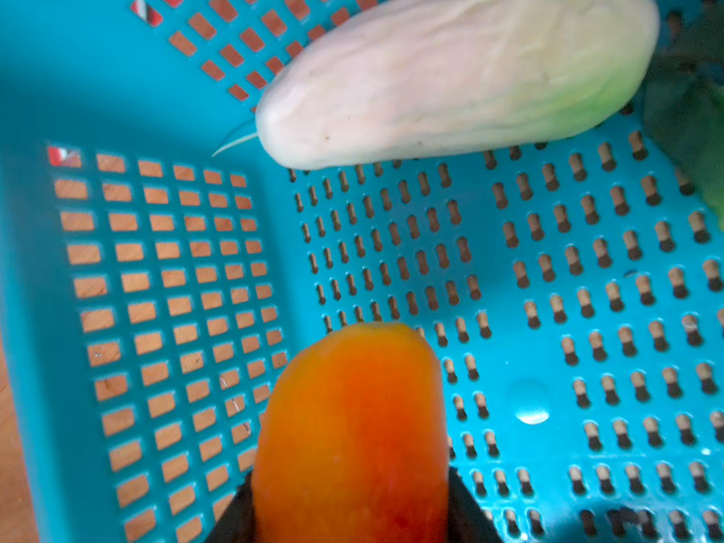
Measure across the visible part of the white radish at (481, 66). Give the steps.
True size ≈ 12.0 cm
Endpoints: (266, 90), (654, 47)
Size in the image = √((654 - 266)² + (90 - 47)²) = 390 px
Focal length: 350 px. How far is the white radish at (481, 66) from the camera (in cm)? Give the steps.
Distance from the camera = focal length · true size / size in the image = 350 · 12.0 / 390 = 10.8 cm
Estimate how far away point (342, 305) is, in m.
0.171
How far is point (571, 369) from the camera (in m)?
0.131
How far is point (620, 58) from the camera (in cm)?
9.1
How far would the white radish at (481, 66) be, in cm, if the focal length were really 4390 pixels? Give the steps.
Distance from the camera = focal length · true size / size in the image = 4390 · 12.0 / 390 = 135.1 cm
